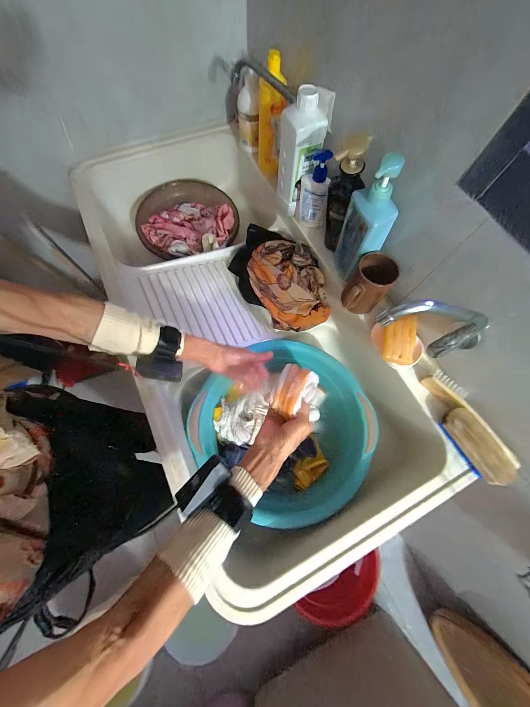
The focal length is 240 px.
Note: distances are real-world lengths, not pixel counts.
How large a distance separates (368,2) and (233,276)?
50.5 cm

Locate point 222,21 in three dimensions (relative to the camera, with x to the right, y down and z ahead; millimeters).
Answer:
(-102, -790, 580)

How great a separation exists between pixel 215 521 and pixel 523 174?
0.56 metres

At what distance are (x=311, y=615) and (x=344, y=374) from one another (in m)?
0.78

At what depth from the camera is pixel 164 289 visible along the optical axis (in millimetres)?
611

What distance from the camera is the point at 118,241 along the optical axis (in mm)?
818

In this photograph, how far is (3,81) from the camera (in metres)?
0.57

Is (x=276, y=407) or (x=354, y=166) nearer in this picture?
(x=276, y=407)

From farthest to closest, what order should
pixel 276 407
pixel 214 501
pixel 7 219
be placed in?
pixel 7 219, pixel 276 407, pixel 214 501

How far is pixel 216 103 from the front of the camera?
2.586ft

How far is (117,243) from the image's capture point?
81.9 cm

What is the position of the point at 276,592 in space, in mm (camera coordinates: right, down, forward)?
(18, 379, 387)

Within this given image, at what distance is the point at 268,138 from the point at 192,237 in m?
0.34

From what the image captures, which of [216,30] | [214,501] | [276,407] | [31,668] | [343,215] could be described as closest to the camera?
[31,668]

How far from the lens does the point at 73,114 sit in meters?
0.71

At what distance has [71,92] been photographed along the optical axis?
0.67 m

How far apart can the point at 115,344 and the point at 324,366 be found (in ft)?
1.46

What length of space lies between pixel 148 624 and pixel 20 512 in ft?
0.54

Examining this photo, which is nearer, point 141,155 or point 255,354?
point 255,354

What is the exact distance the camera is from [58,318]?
317 mm

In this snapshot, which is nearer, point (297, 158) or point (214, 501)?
point (214, 501)

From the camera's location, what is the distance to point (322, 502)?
1.661 feet

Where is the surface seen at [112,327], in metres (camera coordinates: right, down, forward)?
(-0.228, -0.039, 0.365)
